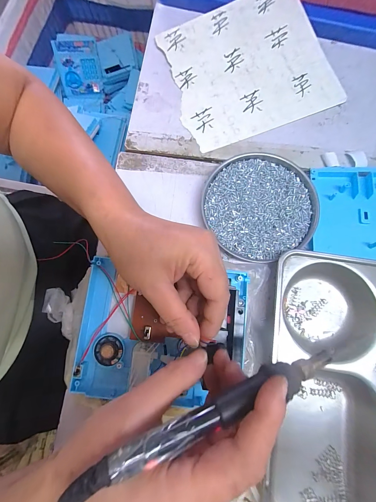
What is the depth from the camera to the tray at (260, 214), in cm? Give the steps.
Edges: (201, 207), (319, 207)
True span parallel to the image plane ≈ 14.5 cm
Span in pixels = 319 - 201 = 118 px
Focal length ≈ 240 px
Depth = focal length × true span / span in pixels = 240 × 14.5 / 118 = 29.5 cm
